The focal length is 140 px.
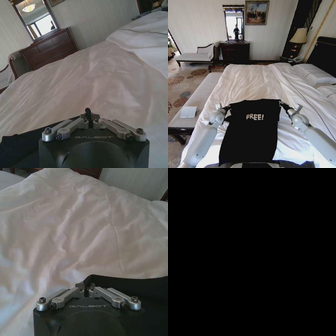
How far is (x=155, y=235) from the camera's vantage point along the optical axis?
658 mm

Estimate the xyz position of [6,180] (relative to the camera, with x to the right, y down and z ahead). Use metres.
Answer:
(-0.593, -0.546, 1.020)

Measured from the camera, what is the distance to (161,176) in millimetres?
2878

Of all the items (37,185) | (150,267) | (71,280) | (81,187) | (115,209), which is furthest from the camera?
(81,187)

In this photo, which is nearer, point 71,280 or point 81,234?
point 71,280

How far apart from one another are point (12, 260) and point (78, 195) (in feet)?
1.914

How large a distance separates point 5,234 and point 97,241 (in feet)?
0.868

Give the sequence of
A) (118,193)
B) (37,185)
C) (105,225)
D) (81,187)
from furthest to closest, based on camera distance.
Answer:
(118,193), (81,187), (37,185), (105,225)

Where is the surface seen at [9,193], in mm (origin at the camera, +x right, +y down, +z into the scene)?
(-263, -206, 474)

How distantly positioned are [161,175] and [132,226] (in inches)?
115.67

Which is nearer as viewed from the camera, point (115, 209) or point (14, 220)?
point (14, 220)

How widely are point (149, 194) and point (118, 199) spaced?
2.600m

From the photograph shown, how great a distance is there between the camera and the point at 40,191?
1.941 ft

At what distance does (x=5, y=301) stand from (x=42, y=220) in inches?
11.22

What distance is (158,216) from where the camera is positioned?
942 mm

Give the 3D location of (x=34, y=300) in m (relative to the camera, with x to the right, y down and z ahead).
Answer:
(-0.087, 0.085, 0.237)

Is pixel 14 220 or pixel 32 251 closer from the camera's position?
pixel 32 251

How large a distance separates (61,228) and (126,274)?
24.3cm

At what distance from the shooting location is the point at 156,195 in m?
3.091

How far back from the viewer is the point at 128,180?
292.6 cm

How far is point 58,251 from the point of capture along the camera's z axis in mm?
363

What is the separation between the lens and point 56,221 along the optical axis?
469 mm

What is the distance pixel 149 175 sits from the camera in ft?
9.431
